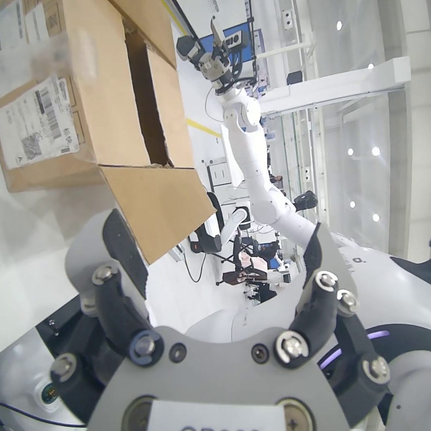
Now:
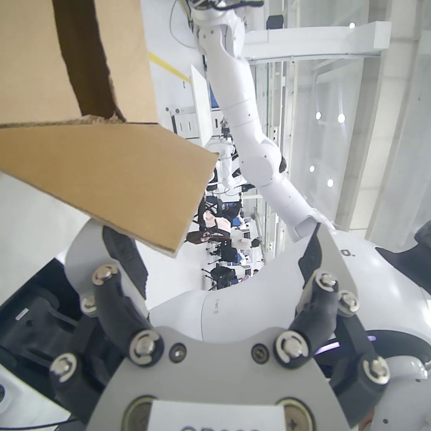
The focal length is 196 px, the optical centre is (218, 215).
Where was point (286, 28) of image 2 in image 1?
[306, 80]
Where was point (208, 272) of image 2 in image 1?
hidden
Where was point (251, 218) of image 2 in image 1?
[291, 261]
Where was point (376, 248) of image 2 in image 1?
[391, 257]
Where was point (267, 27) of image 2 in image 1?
[288, 83]
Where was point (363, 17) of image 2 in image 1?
[381, 57]
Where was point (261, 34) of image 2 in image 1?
[283, 89]
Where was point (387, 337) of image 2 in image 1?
[401, 333]
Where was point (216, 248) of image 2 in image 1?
[254, 292]
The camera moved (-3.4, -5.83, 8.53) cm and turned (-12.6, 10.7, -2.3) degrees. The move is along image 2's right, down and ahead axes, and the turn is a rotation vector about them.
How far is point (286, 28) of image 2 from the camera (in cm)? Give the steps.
In image 1: (306, 80)
Lens distortion: too large to triangulate
Depth by eye: about 482.6 cm
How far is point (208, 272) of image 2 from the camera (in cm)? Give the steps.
In image 1: hidden, so can't triangulate
Depth by eye: about 509.2 cm
